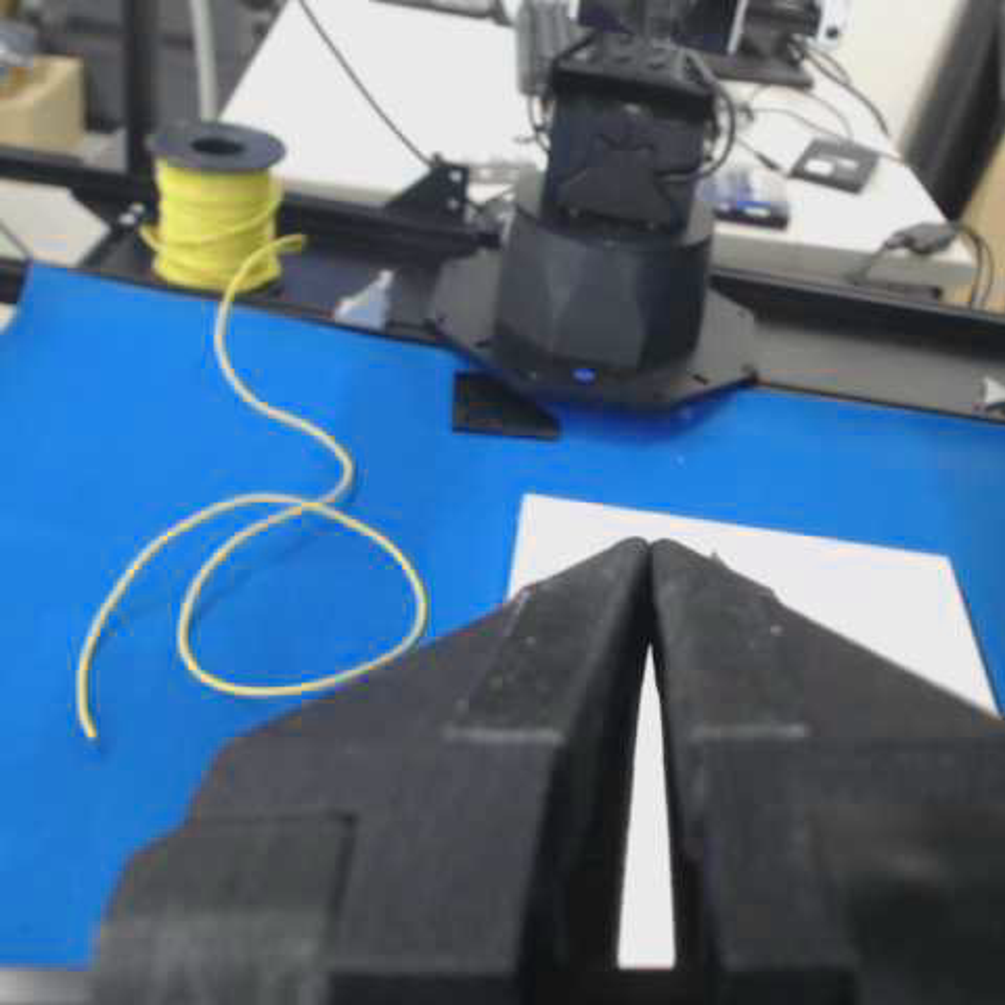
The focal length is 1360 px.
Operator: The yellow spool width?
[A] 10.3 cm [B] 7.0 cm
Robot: B
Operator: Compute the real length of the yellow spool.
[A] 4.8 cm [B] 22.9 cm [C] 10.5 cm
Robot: C
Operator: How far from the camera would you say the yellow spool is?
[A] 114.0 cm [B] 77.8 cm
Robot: B
